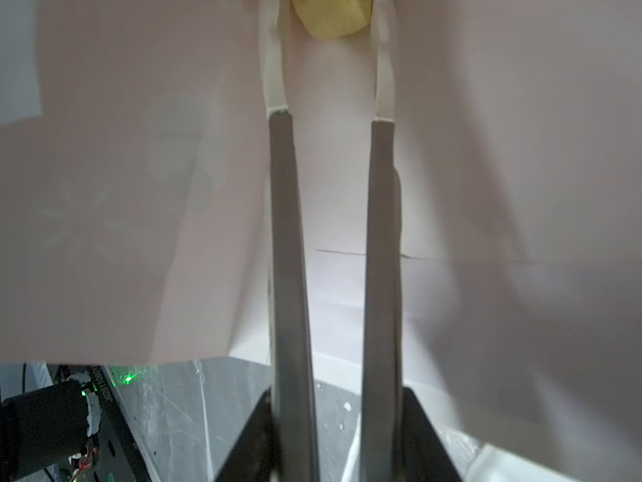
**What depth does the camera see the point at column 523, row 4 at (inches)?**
5.0 inches

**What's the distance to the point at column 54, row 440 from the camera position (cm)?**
33.8 centimetres

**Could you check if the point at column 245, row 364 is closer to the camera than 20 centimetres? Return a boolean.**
false

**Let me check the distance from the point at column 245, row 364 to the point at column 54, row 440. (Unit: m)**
0.210 metres

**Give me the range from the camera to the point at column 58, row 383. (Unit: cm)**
37.3 centimetres

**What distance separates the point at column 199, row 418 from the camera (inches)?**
11.7 inches

